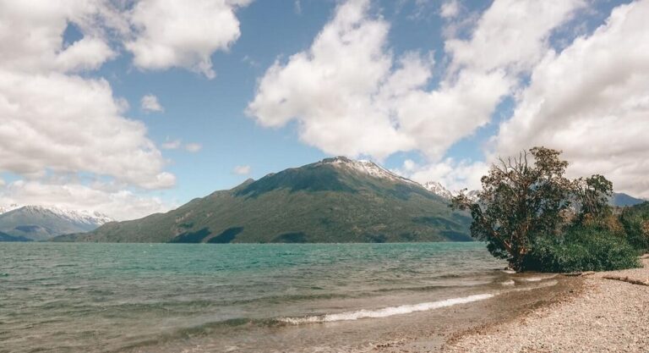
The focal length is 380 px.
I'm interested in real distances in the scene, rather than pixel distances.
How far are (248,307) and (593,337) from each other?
26.0m

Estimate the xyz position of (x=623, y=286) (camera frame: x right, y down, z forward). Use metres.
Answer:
(28.23, 10.38, 36.16)

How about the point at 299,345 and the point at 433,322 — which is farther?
the point at 433,322

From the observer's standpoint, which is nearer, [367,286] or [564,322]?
[564,322]

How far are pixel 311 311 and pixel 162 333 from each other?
11.9m

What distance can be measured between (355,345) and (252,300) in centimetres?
1934

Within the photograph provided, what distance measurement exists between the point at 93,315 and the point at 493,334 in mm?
30592

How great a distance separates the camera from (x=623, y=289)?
33844 millimetres

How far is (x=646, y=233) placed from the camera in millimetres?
77812

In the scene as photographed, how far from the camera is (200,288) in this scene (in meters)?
48.7

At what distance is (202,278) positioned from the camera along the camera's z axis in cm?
6197

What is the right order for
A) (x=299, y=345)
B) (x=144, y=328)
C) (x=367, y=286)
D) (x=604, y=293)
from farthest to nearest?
(x=367, y=286) → (x=604, y=293) → (x=144, y=328) → (x=299, y=345)

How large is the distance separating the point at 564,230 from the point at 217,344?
69.8 metres

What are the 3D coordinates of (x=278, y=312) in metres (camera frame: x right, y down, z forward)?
(-3.87, 11.43, 32.16)

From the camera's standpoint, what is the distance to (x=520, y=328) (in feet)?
73.9

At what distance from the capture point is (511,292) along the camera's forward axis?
134 feet

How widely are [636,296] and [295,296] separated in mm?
29412

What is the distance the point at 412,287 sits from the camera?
1842 inches

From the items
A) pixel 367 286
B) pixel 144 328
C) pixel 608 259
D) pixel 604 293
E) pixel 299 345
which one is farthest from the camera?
pixel 608 259

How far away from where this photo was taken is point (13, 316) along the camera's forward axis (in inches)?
1244

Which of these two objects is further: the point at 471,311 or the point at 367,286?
the point at 367,286

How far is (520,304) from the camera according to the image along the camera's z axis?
33.2m

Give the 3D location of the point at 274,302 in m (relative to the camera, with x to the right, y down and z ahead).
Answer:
(-4.90, 12.26, 37.25)
